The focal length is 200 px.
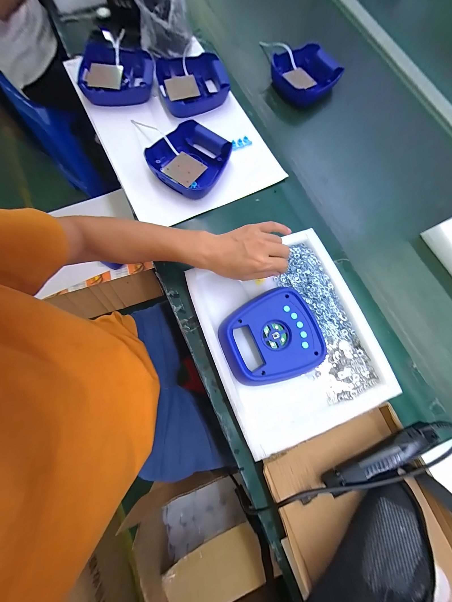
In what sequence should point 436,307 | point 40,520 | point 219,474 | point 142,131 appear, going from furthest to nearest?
point 219,474, point 142,131, point 436,307, point 40,520

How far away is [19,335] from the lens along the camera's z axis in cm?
25.2

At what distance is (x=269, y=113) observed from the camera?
0.603m

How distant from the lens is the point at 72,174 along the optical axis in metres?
1.130

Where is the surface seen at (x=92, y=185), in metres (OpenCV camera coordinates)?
(-0.779, -0.673, 1.191)

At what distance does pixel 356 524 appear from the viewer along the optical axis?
33.9 centimetres

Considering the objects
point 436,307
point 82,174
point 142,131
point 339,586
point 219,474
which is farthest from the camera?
point 82,174

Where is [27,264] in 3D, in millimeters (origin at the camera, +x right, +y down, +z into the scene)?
(-266, -50, 274)

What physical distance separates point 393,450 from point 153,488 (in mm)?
757

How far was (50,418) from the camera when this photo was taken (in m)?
0.275

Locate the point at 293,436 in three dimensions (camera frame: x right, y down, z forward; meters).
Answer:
(0.116, 0.234, 0.351)

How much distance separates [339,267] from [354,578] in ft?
1.691

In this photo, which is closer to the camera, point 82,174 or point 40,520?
point 40,520

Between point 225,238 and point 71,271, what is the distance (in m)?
0.834

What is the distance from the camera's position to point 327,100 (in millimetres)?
598

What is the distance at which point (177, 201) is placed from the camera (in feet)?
1.635

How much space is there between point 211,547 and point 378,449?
698mm

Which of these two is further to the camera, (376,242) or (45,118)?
(45,118)

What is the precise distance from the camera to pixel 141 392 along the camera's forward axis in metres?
0.434

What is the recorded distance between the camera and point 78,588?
0.669 meters

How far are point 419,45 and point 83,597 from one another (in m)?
2.536

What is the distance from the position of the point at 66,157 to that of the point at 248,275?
131.4 cm
